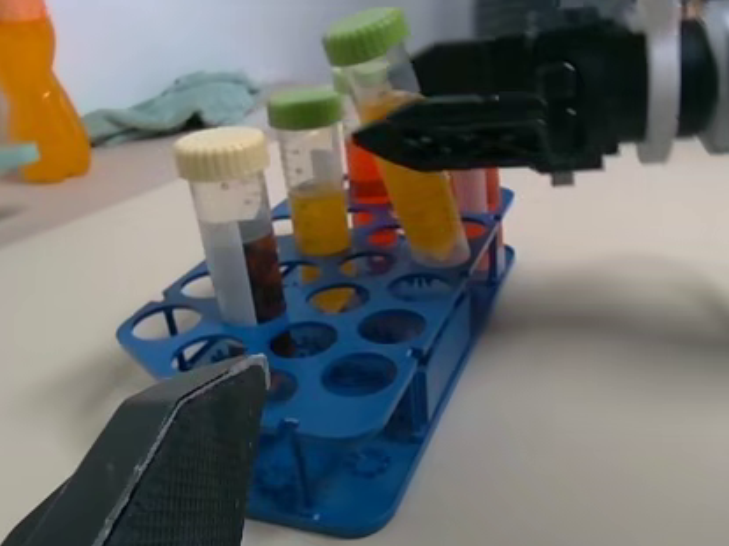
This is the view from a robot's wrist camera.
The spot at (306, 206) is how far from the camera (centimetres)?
Around 34.6 cm.
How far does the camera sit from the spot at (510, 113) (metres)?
It's 0.269 m away.
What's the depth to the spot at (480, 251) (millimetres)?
Estimated at 336 mm.
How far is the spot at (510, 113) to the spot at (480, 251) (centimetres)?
About 8.5 cm, straight-line.
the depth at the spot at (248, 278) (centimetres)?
Approximately 28.3 cm.
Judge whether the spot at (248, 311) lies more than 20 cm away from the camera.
yep
